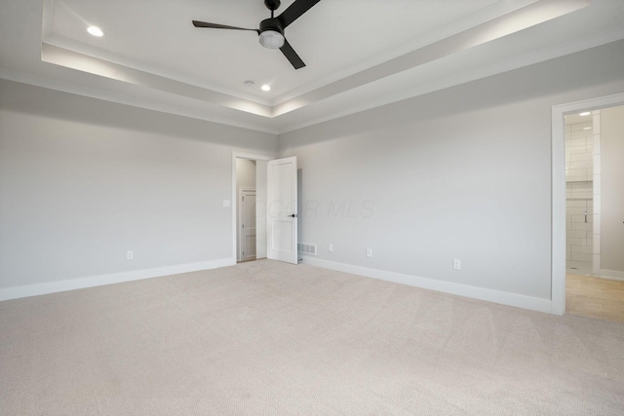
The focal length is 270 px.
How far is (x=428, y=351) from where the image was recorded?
211 centimetres

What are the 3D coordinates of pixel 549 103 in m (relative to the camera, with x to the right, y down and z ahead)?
(2.47, -1.09, 2.86)

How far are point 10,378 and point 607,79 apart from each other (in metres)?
5.31

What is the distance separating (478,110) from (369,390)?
3251 millimetres

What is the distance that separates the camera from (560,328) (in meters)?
2.49

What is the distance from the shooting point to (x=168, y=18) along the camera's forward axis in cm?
276

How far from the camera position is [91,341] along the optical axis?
2250 mm

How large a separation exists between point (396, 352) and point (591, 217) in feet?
17.7

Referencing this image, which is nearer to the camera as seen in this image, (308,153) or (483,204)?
(483,204)

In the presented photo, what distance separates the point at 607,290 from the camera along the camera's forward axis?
363 cm

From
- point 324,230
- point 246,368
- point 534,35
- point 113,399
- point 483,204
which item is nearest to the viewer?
point 113,399

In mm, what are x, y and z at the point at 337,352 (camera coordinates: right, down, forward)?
(197, 1099, 2092)

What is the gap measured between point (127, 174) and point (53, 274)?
1560 mm

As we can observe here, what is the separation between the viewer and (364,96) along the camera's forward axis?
4.12 m

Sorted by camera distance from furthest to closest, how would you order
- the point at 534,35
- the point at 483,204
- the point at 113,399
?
the point at 483,204, the point at 534,35, the point at 113,399

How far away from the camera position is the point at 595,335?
2.35 m

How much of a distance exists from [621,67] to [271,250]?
541cm

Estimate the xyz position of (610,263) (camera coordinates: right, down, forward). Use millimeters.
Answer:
(4580, 852, 4211)

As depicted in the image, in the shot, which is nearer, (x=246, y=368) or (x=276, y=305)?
(x=246, y=368)

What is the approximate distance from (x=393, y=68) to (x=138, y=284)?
444 cm

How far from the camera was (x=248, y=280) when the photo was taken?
13.7 ft

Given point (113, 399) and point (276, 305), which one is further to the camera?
point (276, 305)

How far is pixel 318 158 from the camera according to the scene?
520 centimetres
